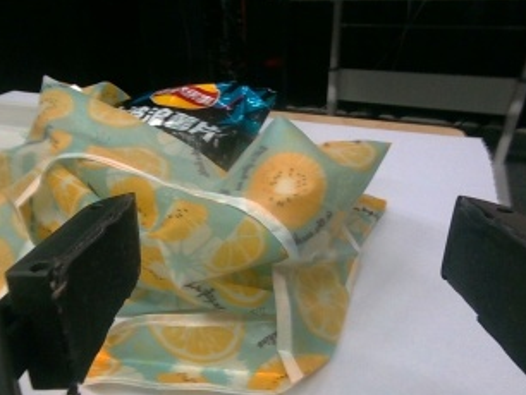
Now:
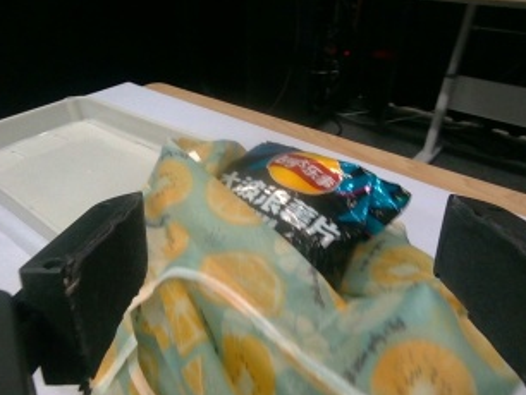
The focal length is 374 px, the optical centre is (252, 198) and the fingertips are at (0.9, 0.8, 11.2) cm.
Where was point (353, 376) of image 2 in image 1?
[228, 191]
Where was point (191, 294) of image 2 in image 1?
[76, 172]
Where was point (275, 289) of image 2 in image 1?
[163, 167]
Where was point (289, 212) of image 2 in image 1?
[172, 121]
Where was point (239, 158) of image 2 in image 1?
[126, 100]
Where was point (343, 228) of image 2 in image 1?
[223, 128]
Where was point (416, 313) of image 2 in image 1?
[274, 137]
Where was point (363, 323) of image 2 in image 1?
[236, 164]
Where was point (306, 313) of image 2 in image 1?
[193, 181]
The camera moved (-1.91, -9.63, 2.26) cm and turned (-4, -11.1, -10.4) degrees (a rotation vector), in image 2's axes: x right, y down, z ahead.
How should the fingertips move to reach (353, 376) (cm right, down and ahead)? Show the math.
Same point in image 1: (228, 191)
Lens distortion: small
Without the rotation = (228, 191) rotated by (4, 11.1, 10.4) degrees = (305, 167)
Disparity in y = 167 - 376 = -209 px
Pixels from centre = 167 - 198 = -31 px
Depth = (focal length · move down - pixels from centre · move ahead) / disparity = (374 · (-9.63) - (-31) · 2.26) / (-209) = (-3601.62 - (-70.06)) / (-209) = -3531.56 / (-209) = 16.9 cm
Right of the camera = (x - centre x) · depth / focal length = (353 - 252) · 16.9 / 374 = 4.6 cm
Down from the camera = (y - centre y) · depth / focal length = (376 - 198) · 16.9 / 374 = 8.0 cm
From the fingertips = (right, down, depth) - fingertips = (4.6, 8.0, 16.9) - (0.9, 0.8, 11.2) = (3.7, 7.2, 5.7) cm
Would the fingertips close on that exact spot? no
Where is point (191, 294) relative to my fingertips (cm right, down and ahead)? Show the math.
Same point in image 1: (76, 172)
Lens distortion: small
Without the rotation = (76, 172) rotated by (4, 11.1, 10.4) degrees = (166, 125)
Disparity in y = 125 - 294 = -169 px
Pixels from centre = 125 - 198 = -73 px
Depth = (focal length · move down - pixels from centre · move ahead) / disparity = (374 · (-9.63) - (-73) · 2.26) / (-169) = (-3601.62 - (-164.98)) / (-169) = -3436.64 / (-169) = 20.3 cm
Right of the camera = (x - centre x) · depth / focal length = (191 - 252) · 20.3 / 374 = -3.3 cm
Down from the camera = (y - centre y) · depth / focal length = (294 - 198) · 20.3 / 374 = 5.2 cm
From the fingertips = (right, down, depth) - fingertips = (-3.3, 5.2, 20.3) - (0.9, 0.8, 11.2) = (-4.2, 4.4, 9.1) cm
Would the fingertips close on that exact spot? no
